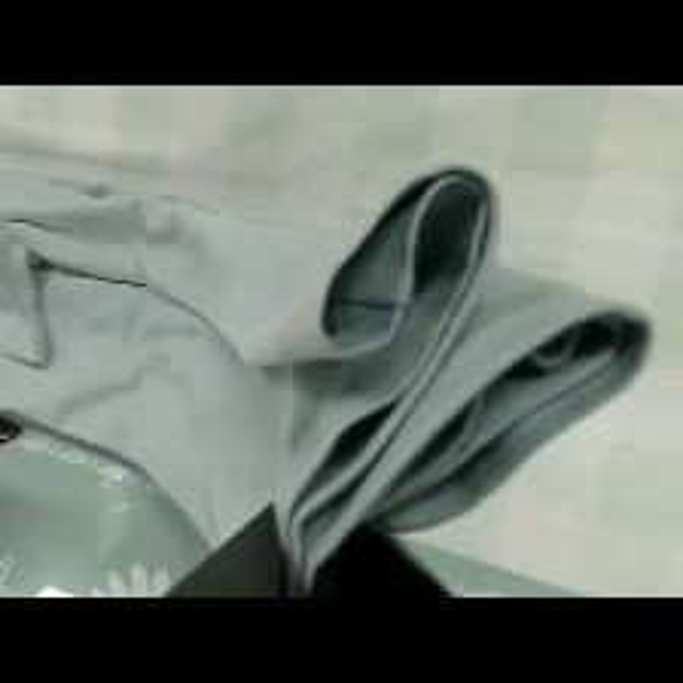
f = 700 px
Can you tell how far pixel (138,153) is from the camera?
Around 41.7 cm

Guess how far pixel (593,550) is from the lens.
Around 33.7 cm

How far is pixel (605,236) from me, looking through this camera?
Around 31.8 cm

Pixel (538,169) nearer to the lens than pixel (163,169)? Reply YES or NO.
YES

